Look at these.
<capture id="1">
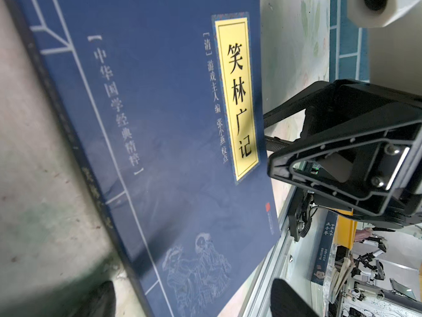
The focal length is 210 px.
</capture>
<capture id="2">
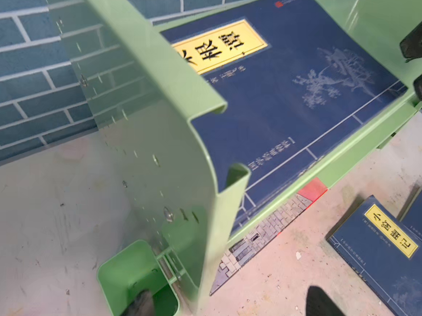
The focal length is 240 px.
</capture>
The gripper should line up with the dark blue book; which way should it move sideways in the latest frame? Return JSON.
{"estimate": "right"}
